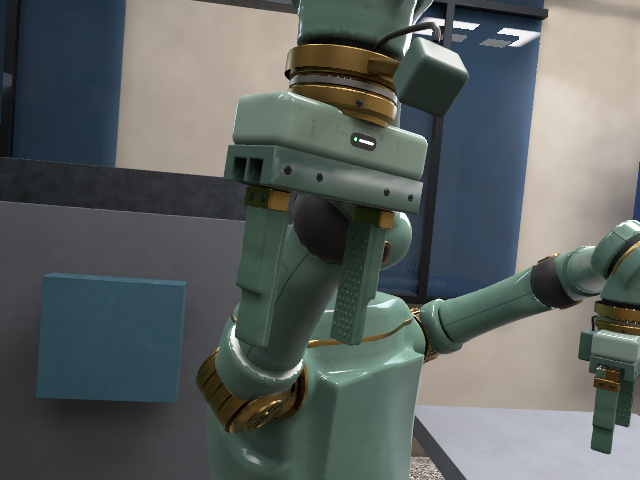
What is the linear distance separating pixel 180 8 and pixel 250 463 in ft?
10.222

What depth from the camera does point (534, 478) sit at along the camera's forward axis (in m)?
1.719

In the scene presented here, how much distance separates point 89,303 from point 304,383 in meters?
1.551

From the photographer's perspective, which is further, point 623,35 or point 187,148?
point 623,35

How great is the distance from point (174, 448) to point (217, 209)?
985mm

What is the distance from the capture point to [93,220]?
2221 mm

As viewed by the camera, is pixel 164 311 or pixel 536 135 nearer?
pixel 164 311

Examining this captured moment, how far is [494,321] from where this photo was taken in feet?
3.363

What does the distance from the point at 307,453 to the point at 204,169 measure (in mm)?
2796

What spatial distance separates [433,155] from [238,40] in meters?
1.365

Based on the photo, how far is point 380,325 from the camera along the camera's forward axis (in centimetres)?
92.7

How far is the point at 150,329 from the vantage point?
6.992 ft

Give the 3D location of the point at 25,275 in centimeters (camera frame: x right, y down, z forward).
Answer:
(-113.1, 13.6, 220.1)

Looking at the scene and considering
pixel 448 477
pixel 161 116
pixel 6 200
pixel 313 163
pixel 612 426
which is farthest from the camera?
pixel 161 116

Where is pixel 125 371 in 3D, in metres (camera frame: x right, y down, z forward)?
(-0.723, 0.489, 2.130)

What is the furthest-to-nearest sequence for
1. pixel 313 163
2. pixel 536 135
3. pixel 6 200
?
pixel 536 135 → pixel 6 200 → pixel 313 163

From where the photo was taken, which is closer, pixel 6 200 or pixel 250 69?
pixel 6 200

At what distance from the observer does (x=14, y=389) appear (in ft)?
7.301

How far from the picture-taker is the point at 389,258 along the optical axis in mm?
889

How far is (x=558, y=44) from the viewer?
3676 mm

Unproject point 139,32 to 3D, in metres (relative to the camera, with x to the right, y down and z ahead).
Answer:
(-1.049, -1.206, 3.332)

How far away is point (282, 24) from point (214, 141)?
812 millimetres

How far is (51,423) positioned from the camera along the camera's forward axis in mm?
2253
